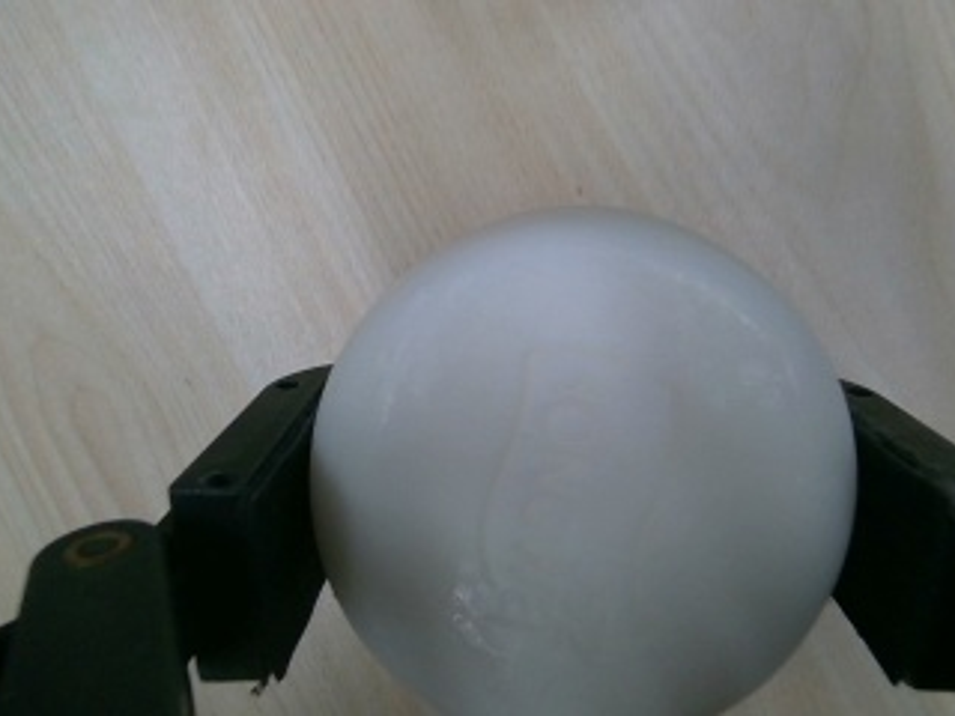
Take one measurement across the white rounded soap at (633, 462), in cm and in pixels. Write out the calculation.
Real size ≈ 6.0 cm
Edges: (314, 462), (852, 462)
Size in the image = 852 - 314 = 538 px
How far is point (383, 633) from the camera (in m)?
0.072
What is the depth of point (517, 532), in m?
0.067
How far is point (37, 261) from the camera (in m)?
0.139
